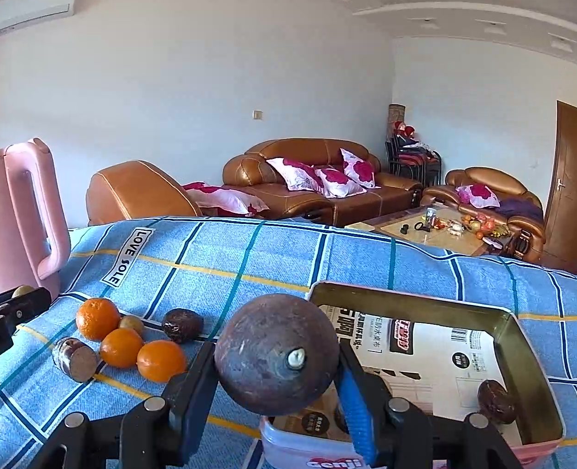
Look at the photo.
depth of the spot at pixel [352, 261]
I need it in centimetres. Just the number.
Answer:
29.2
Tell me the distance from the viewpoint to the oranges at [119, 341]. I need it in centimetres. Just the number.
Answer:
18.7
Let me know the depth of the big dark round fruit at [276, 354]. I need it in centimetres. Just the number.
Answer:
8.6
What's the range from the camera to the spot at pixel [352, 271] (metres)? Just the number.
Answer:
0.285
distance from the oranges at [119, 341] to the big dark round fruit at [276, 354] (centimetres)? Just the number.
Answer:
17.3
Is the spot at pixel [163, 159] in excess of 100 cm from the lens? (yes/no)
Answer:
yes
